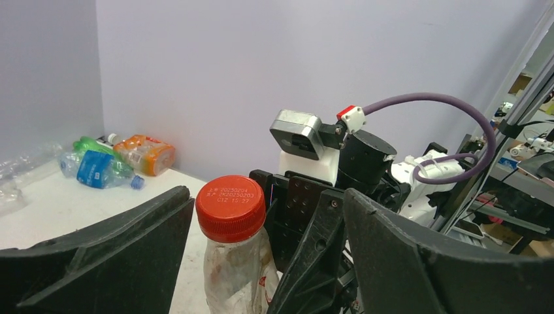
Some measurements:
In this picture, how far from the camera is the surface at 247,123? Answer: About 0.788 meters.
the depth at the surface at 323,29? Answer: I'd say 0.653 meters.
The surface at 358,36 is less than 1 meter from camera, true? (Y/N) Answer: Y
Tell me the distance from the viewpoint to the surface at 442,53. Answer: I'd estimate 0.636 meters.
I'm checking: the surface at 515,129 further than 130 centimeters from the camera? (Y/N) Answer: N
